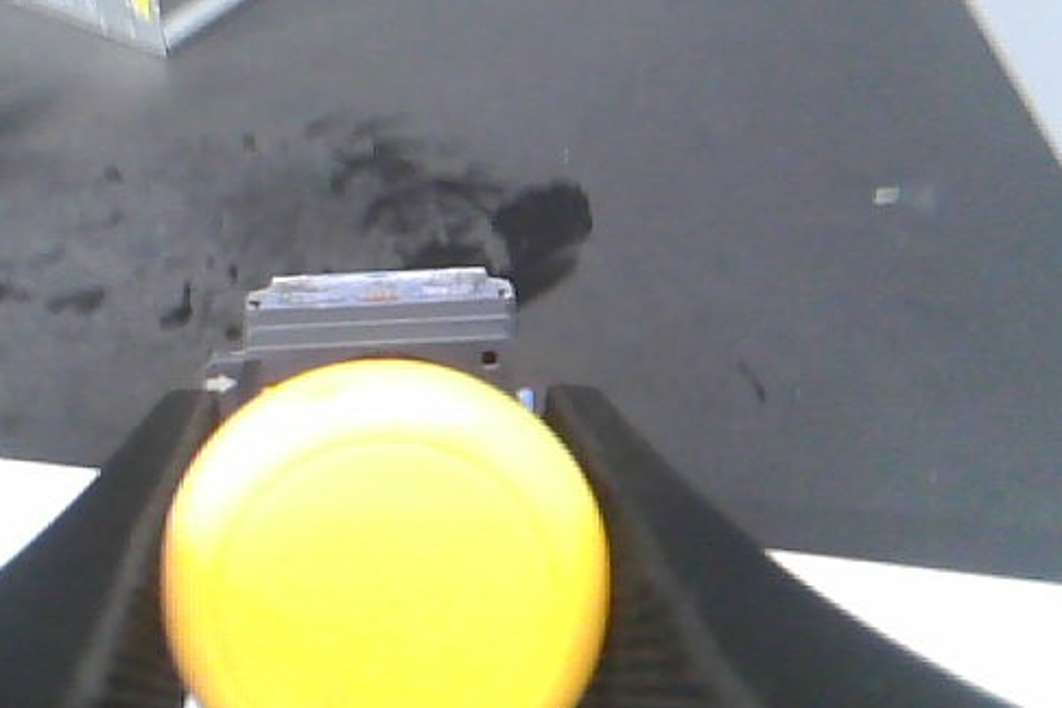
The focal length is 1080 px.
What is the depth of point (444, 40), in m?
0.553
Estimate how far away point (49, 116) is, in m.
0.503
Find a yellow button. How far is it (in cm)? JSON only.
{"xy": [387, 551], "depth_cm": 8.4}
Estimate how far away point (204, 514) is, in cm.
9.0
